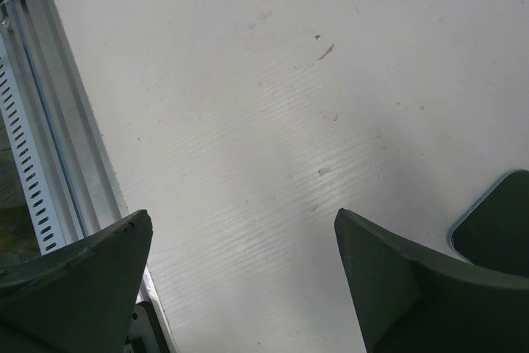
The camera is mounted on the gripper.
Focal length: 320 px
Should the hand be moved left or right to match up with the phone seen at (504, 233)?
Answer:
right
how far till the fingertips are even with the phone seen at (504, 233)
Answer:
approximately 27 mm
